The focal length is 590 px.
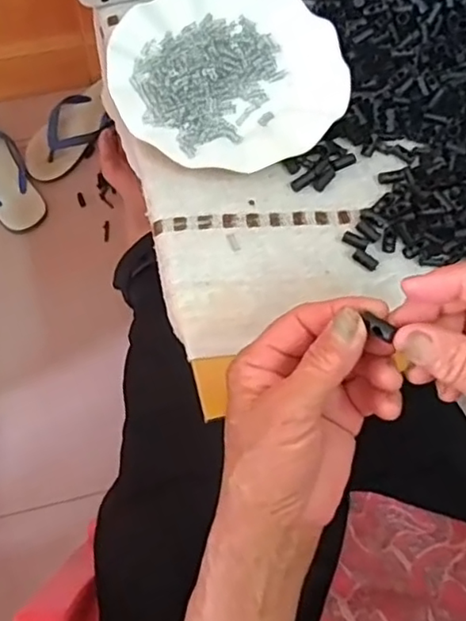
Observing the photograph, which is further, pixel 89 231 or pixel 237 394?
pixel 89 231

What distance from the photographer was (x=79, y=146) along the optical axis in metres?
0.956

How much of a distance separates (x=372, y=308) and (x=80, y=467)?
2.292 ft

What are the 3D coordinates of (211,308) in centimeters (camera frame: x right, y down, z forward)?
(-1.5, -0.3, 41.4)

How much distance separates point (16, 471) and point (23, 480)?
0.016 metres

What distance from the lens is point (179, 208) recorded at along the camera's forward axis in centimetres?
43.3

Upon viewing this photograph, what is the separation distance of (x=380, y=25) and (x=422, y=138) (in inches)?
3.80

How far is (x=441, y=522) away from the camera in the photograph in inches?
18.07

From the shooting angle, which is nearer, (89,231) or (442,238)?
(442,238)

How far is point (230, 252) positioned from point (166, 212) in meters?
0.056

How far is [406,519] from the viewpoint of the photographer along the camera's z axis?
46.2 cm

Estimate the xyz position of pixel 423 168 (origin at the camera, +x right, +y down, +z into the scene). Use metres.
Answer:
(0.142, -0.108, 0.450)

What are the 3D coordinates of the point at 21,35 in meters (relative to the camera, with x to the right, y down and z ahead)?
(-0.346, -0.449, 0.898)

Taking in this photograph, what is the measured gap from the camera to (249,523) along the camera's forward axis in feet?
1.015

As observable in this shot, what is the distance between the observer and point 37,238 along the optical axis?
0.936 m

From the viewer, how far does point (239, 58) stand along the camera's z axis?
465 millimetres

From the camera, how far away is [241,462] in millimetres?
307

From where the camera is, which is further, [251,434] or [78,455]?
[78,455]

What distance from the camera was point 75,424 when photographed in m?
0.911

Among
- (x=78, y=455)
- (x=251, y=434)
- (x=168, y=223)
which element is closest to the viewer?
(x=251, y=434)

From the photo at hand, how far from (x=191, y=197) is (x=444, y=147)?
19.6 centimetres

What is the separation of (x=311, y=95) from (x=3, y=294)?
0.637m

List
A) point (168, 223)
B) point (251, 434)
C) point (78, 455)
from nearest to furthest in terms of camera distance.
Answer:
1. point (251, 434)
2. point (168, 223)
3. point (78, 455)
